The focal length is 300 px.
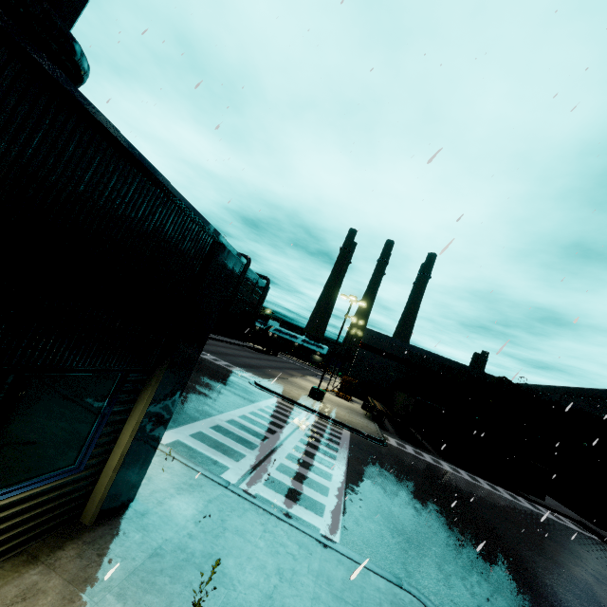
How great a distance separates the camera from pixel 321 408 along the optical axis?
24438 mm

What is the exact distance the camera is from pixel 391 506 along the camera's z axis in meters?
11.0

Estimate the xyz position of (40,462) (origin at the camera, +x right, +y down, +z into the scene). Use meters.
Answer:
(-3.32, 2.00, 3.83)

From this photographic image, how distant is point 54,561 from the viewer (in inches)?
154

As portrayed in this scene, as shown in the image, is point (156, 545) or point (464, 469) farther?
point (464, 469)

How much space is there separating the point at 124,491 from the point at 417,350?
46.7 metres

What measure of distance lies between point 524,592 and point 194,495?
10049 millimetres

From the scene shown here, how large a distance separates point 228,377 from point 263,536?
17.3 meters

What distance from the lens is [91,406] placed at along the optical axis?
14.1ft

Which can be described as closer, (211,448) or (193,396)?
(211,448)

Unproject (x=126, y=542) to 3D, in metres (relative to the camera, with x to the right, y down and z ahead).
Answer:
(-2.71, 3.65, 4.64)

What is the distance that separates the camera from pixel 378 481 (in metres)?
13.3

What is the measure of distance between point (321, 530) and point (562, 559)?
13.2 meters

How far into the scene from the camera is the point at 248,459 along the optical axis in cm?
998

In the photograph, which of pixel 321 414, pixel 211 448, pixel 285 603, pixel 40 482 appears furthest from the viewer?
pixel 321 414

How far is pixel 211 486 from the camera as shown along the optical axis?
7.09 meters

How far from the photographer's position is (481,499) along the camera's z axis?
1762 centimetres

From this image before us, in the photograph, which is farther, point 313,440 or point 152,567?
point 313,440

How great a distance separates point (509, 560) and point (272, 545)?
33.3 feet

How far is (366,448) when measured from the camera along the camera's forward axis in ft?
60.5

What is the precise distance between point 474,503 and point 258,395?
13.8 meters

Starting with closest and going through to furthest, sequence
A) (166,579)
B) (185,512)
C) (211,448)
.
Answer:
(166,579) < (185,512) < (211,448)

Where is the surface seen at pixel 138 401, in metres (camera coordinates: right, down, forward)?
(-2.68, 1.60, 4.94)
